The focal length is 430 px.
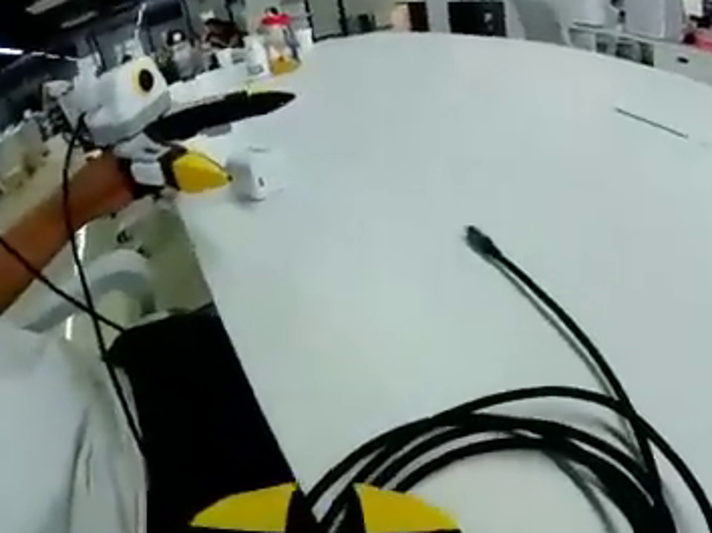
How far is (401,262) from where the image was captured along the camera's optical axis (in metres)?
0.270

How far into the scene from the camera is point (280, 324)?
23.6 centimetres

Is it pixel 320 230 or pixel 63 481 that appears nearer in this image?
pixel 63 481

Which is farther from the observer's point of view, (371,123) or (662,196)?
(371,123)

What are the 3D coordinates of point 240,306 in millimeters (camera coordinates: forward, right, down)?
(255, -71, 24)

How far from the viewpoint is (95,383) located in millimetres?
322

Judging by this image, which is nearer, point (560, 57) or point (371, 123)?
point (371, 123)

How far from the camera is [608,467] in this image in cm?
13.3

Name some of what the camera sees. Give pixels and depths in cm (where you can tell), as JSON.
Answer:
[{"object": "adapter", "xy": [248, 180], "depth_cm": 36.6}, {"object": "black type-c cable", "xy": [542, 439]}, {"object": "small plug", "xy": [475, 240], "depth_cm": 27.2}]

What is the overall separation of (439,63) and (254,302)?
855mm

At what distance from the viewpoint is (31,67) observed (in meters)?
4.403

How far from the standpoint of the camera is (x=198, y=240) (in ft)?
1.107

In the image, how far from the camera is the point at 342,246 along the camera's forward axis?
11.55 inches

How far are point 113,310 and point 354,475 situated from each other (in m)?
0.441

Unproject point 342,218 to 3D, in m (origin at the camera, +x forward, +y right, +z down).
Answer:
(0.329, -0.010, -0.038)

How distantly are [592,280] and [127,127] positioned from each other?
0.392 m

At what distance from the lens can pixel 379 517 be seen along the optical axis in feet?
0.295

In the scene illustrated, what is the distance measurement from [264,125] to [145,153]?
0.302 metres
